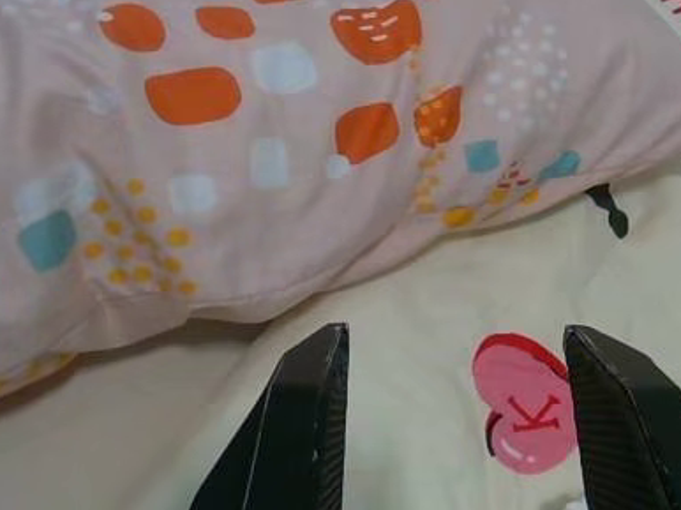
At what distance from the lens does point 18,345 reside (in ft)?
0.967

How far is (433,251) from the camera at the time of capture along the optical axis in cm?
38.8

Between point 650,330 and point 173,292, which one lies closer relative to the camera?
point 173,292

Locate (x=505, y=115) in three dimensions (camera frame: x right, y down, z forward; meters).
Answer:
(0.080, -0.068, 0.342)

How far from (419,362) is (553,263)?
11.2 centimetres

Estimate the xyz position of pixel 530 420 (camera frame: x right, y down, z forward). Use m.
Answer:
(0.095, 0.083, 0.353)

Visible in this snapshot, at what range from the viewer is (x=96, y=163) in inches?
11.16

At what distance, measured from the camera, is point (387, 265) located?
348mm

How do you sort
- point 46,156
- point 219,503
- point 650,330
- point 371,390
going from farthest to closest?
point 650,330
point 371,390
point 46,156
point 219,503

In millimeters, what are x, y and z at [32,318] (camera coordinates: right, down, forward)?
(-121, 25, 292)

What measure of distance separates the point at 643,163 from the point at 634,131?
0.023 metres

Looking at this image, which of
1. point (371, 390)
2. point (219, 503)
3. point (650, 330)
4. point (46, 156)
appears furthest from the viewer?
point (650, 330)

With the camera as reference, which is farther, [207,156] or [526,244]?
[526,244]

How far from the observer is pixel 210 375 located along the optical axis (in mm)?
375

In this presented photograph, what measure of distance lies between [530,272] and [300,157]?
165 millimetres

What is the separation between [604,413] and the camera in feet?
0.303

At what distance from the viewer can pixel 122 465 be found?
347mm

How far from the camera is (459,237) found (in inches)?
15.65

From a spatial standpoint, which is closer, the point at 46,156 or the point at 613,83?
the point at 46,156

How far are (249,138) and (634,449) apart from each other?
23.9 cm

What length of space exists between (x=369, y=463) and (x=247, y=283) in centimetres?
9.9

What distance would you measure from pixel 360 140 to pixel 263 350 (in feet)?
0.365

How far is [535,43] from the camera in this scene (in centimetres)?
35.7
